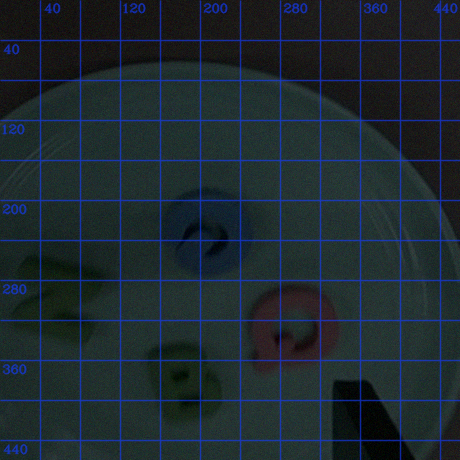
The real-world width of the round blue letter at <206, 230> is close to 3.1 centimeters.
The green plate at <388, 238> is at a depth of 26.4 centimeters.
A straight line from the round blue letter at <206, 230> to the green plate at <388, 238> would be 6.5 centimeters long.
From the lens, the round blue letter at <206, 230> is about 26.6 centimeters away.
